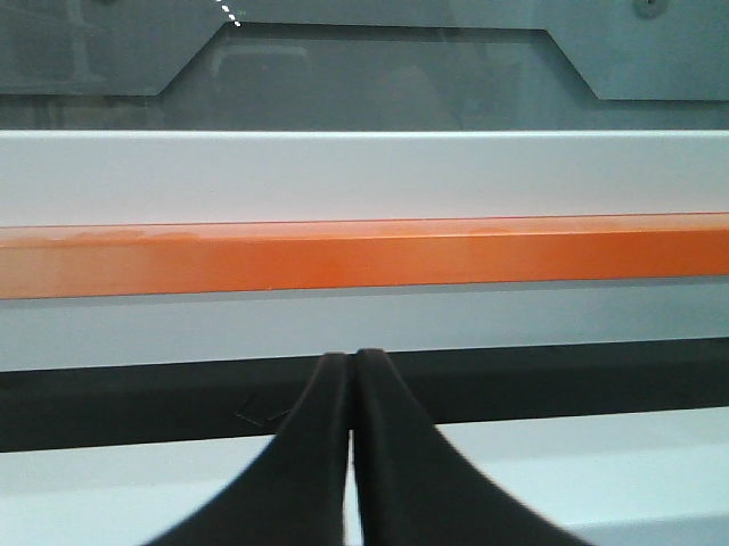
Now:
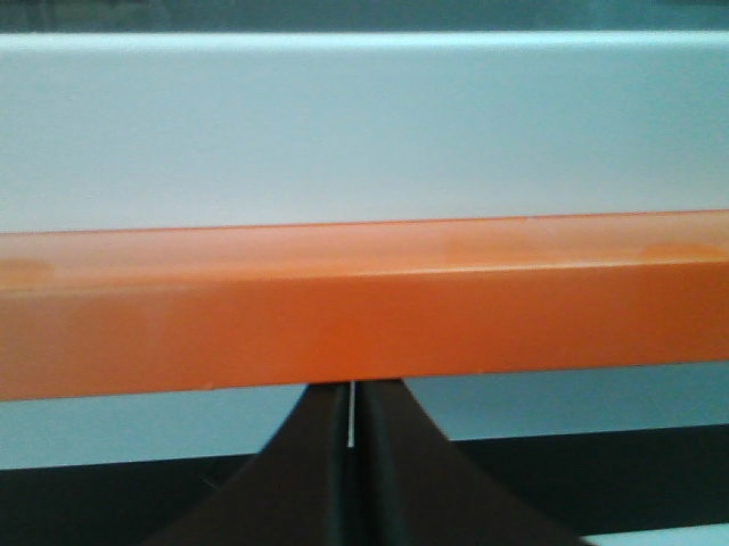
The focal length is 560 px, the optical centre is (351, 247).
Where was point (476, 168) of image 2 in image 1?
[404, 170]
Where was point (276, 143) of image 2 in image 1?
[301, 154]
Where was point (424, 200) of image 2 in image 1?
[378, 186]
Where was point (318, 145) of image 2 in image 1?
[323, 155]
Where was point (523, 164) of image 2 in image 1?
[428, 168]
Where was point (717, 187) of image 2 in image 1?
[531, 182]
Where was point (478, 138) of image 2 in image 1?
[405, 153]
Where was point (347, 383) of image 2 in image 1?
on the gripper
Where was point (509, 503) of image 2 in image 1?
on the gripper
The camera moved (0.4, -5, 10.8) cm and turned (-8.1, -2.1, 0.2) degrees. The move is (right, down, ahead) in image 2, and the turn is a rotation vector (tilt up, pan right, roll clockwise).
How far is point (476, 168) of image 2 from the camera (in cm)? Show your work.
In image 1: (404, 170)
Lens distortion: small
Corrected for the turn = (404, 170) rotated by (8.1, 2.1, -0.2) degrees = (426, 86)
Disparity in y = 86 − 168 = -82 px
Pixels from centre = 86 − 247 = -161 px
Depth = (focal length × move down − pixels from centre × move ahead) ÷ disparity = (560 × (-5) − (-161) × 10.8) ÷ (-82) = (-2800 − (-1738.8)) ÷ (-82) = -1061.2 ÷ (-82) = 12.9 cm
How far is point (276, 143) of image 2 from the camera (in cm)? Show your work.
In image 1: (301, 154)
Lens distortion: small
Corrected for the turn = (301, 154) rotated by (8.1, 2.1, -0.2) degrees = (320, 71)
Disparity in y = 71 − 143 = -72 px
Pixels from centre = 71 − 247 = -176 px
Depth = (focal length × move down − pixels from centre × move ahead) ÷ disparity = (560 × (-5) − (-176) × 10.8) ÷ (-72) = (-2800 − (-1900.8)) ÷ (-72) = -899.2 ÷ (-72) = 12.5 cm
